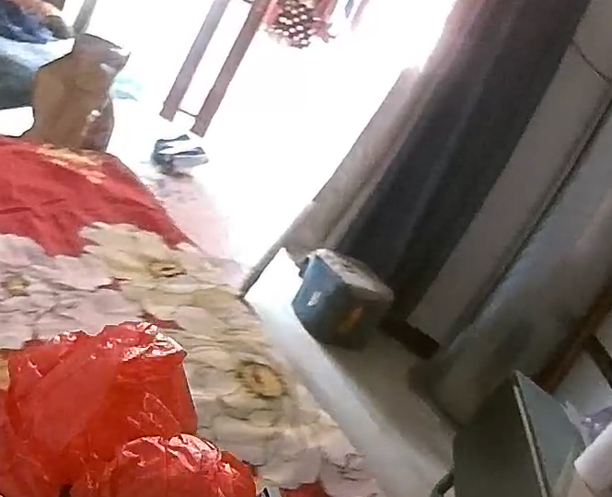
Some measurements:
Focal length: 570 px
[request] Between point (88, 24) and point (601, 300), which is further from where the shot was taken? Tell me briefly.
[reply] Probably point (88, 24).
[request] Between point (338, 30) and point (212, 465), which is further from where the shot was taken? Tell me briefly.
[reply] Probably point (338, 30).
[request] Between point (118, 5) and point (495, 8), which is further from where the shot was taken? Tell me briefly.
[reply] Probably point (118, 5).
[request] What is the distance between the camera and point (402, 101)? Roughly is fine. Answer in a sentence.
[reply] Its depth is about 209 cm.
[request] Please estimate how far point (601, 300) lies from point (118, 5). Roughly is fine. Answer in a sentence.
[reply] The distance is about 249 cm.
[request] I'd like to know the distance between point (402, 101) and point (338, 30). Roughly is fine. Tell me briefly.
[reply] About 102 cm.
